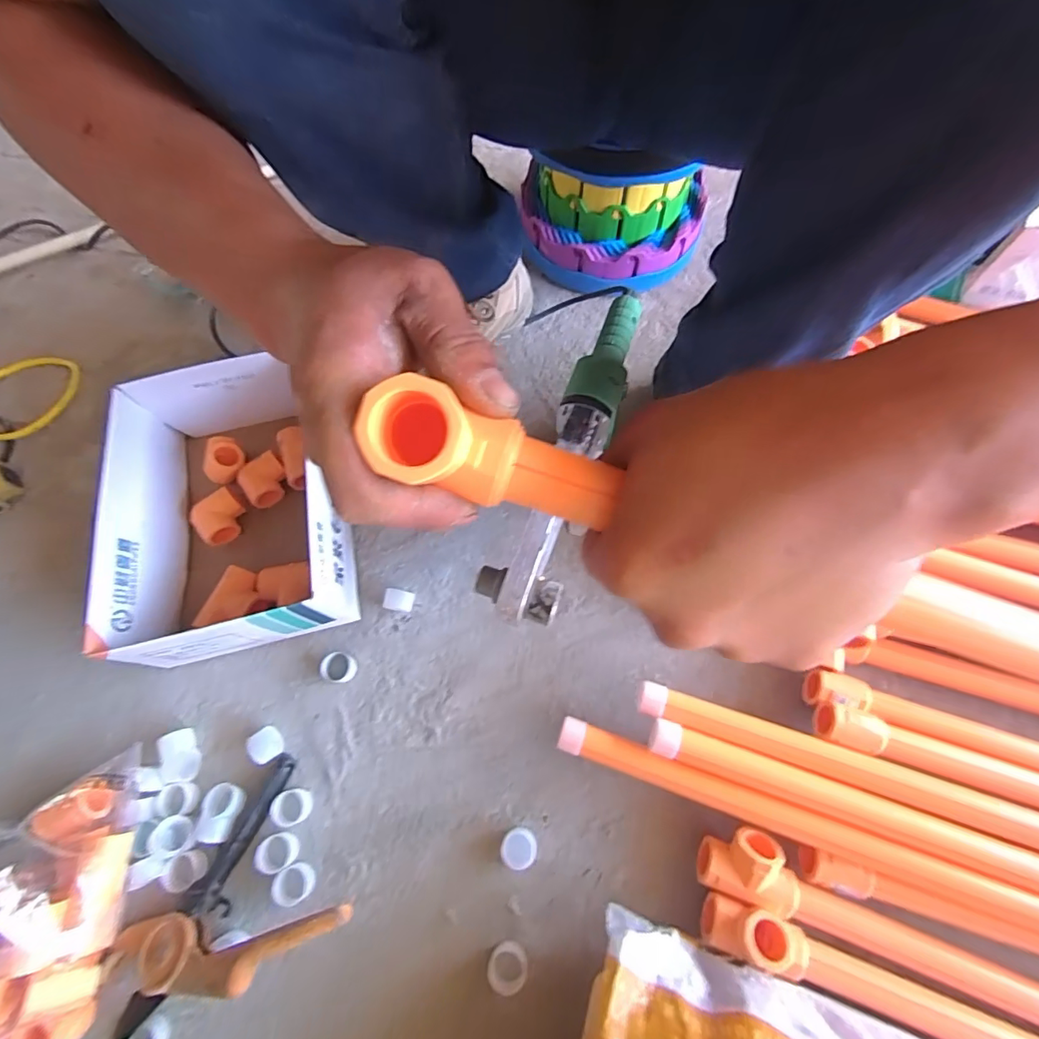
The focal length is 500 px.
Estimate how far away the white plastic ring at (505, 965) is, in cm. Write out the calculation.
Endpoints: (507, 940), (507, 997)
Real size: about 4.4 cm
Size in pixels = 997 - 940 = 57 px
Distance = focal length * real size / size in pixels = 500 * 4.4 / 57 = 38.6 cm
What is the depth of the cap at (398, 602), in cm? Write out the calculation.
Endpoints: (383, 597), (414, 604)
Real size: about 3.2 cm
Size in pixels = sqrt((414 - 383)^2 + (604 - 597)^2) = 32 px
Distance = focal length * real size / size in pixels = 500 * 3.2 / 32 = 50.0 cm
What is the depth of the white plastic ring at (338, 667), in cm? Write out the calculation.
Endpoints: (319, 667), (357, 667)
Real size: about 3.7 cm
Size in pixels = 357 - 319 = 38 px
Distance = focal length * real size / size in pixels = 500 * 3.7 / 38 = 48.7 cm
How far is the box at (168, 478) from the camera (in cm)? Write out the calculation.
Endpoints: (223, 359), (223, 655)
Real size: about 30.0 cm
Size in pixels = 655 - 359 = 296 px
Distance = focal length * real size / size in pixels = 500 * 30.0 / 296 = 50.7 cm
